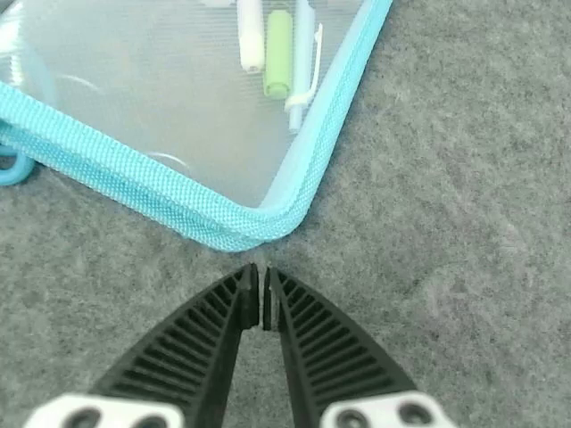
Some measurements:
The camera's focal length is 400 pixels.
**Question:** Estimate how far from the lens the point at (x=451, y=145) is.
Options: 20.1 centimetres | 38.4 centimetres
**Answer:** 20.1 centimetres

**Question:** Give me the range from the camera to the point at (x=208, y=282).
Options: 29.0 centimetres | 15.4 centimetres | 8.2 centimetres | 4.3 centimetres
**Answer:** 15.4 centimetres

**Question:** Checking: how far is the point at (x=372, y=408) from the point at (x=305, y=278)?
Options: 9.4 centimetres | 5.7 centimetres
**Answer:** 9.4 centimetres

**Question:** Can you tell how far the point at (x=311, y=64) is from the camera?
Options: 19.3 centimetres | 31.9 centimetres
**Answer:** 19.3 centimetres

